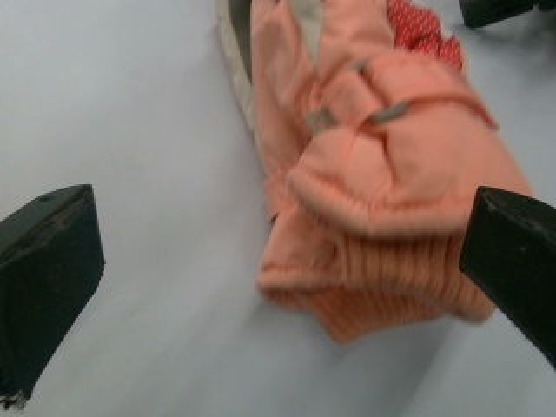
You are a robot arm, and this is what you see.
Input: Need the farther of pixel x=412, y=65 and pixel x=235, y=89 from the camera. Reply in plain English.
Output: Pixel x=235, y=89 lies farther out.
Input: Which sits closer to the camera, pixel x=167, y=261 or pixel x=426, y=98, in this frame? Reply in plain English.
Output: Pixel x=426, y=98, I think.
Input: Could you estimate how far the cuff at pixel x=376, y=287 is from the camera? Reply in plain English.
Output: It's roughly 12.7cm from the lens.
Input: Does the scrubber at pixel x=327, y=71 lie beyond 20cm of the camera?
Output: I can't find the scrubber in this picture.
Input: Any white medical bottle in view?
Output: No.
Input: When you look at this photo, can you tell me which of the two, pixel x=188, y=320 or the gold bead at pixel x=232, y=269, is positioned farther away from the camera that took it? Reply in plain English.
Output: I'd need a view that shows the gold bead, and this one doesn't.
